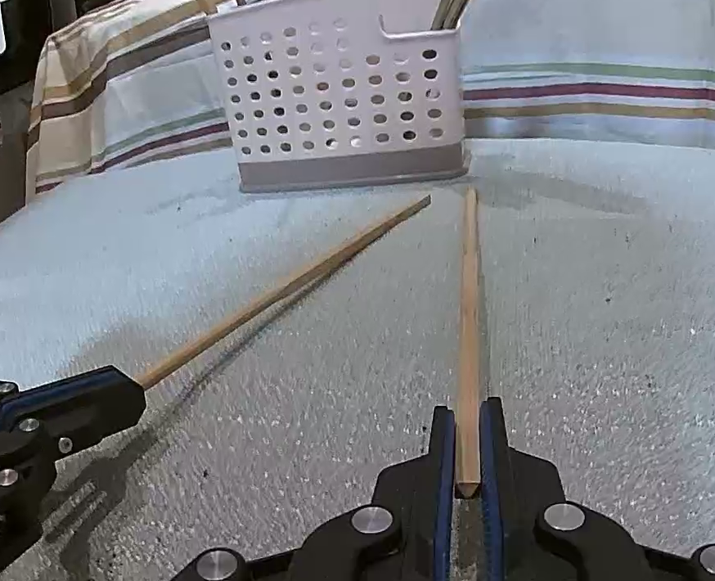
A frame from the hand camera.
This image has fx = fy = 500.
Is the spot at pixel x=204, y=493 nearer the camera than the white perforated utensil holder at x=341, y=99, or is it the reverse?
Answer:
spot at pixel x=204, y=493
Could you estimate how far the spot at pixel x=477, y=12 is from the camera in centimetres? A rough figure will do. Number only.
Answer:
44
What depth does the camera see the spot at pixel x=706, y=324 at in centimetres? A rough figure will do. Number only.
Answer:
17
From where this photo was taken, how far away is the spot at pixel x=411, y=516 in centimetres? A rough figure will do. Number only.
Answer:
8
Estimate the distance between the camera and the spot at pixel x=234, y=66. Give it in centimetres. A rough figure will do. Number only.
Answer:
35
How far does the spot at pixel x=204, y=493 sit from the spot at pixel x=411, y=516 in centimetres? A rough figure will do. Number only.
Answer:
10
